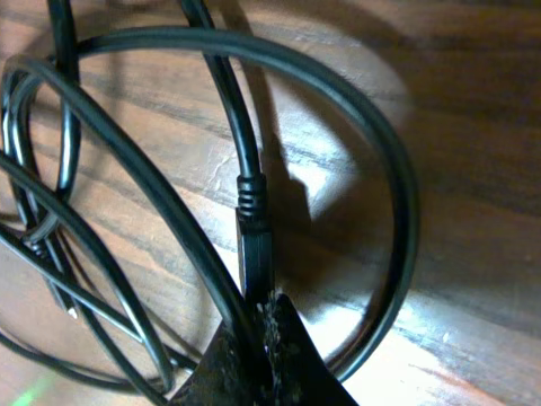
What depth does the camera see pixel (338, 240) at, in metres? 0.086 metres
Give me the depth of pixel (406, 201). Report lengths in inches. 2.9 inches
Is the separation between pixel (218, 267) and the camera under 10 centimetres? Yes
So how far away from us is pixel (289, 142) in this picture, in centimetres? 8.0 centimetres
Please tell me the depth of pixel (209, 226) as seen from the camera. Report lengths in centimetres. 10.1 centimetres
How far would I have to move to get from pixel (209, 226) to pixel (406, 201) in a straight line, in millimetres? 52 millimetres
